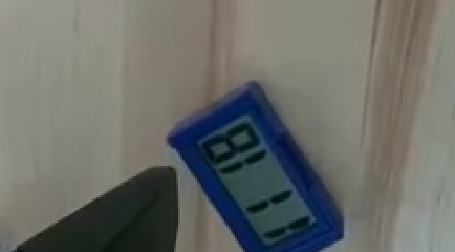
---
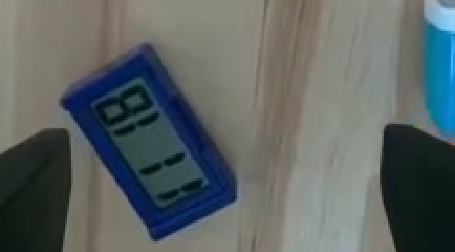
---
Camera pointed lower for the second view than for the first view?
yes
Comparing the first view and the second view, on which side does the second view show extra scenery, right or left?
right
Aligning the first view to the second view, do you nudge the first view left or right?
left
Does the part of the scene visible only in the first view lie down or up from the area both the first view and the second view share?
up
